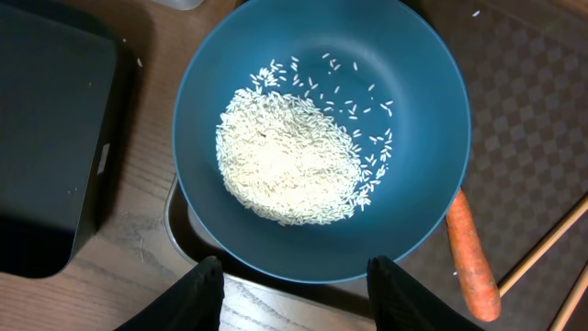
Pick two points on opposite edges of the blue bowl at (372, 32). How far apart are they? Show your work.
Actual size ≈ 19.9 cm
Edges: (173, 141), (469, 141)
Apparent size = 469 − 173 = 296 px
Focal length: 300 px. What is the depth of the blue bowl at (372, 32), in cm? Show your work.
Distance = focal length × actual size / apparent size = 300 × 19.9 / 296 = 20.2 cm
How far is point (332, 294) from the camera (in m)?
0.269
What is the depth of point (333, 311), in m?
0.265
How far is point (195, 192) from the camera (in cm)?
20.3
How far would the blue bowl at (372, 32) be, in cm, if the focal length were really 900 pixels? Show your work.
Distance = focal length × actual size / apparent size = 900 × 19.9 / 296 = 60.5 cm
